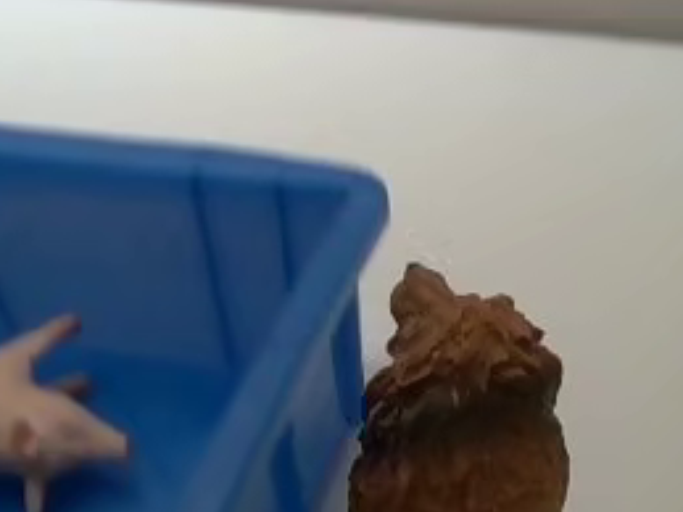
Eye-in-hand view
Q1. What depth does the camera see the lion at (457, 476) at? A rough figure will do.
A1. About 6 inches.

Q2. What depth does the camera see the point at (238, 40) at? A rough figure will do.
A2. About 20 inches.

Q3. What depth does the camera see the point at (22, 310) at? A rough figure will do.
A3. About 13 inches.

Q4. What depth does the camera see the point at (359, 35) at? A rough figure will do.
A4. About 20 inches.

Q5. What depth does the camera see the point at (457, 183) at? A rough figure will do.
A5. About 16 inches.

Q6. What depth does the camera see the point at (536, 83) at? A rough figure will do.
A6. About 18 inches.

